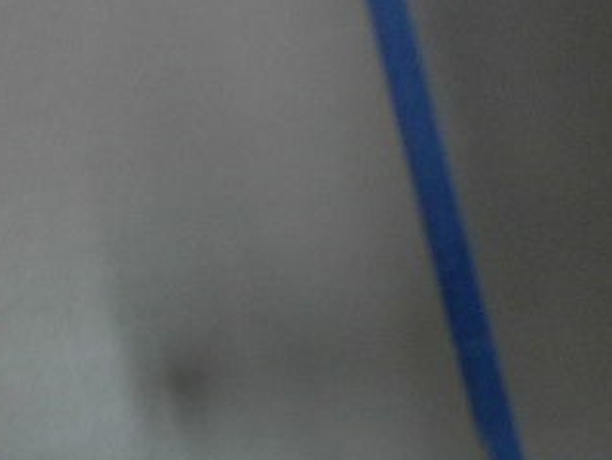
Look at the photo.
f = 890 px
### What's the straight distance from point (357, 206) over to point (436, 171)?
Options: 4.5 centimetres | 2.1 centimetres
2.1 centimetres

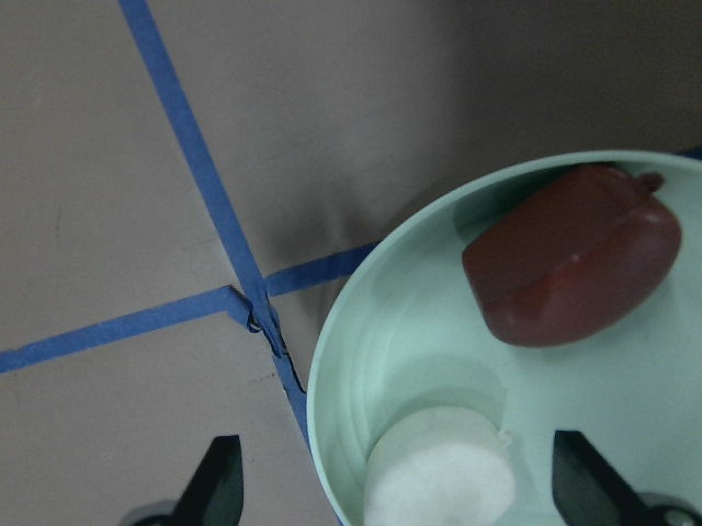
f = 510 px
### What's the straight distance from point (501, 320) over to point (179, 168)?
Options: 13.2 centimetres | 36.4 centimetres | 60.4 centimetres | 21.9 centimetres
13.2 centimetres

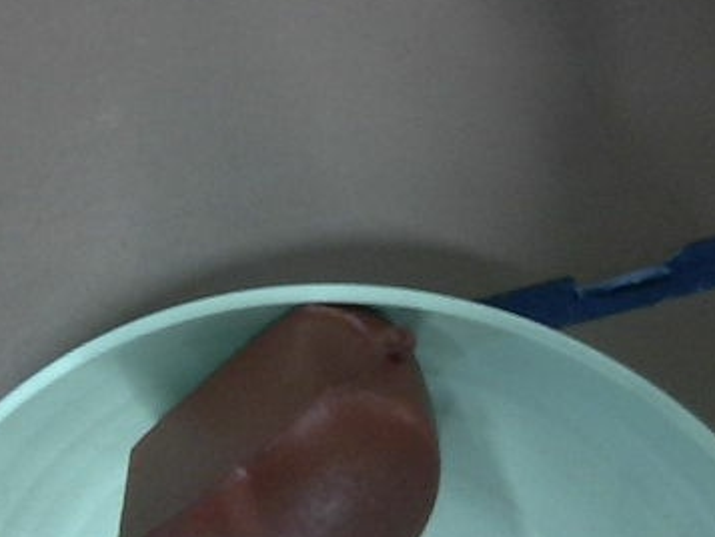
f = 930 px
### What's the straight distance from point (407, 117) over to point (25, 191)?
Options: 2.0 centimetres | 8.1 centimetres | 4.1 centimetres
8.1 centimetres

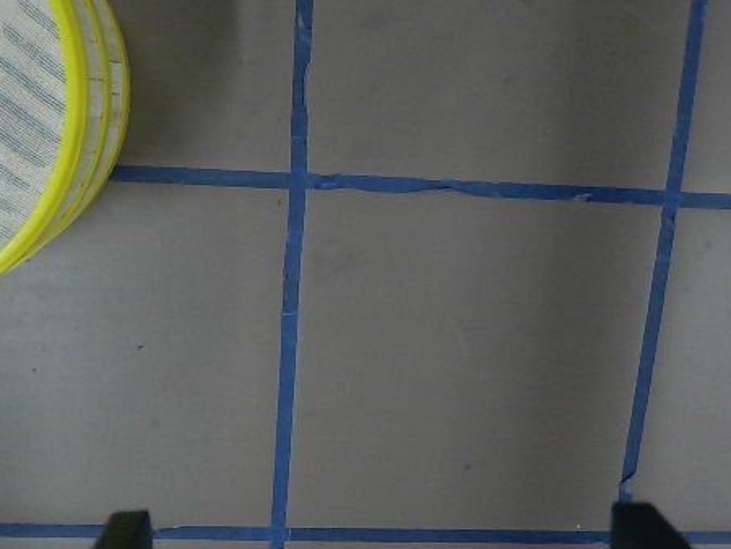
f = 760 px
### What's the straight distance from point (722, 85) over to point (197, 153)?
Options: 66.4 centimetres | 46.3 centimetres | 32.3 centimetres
32.3 centimetres

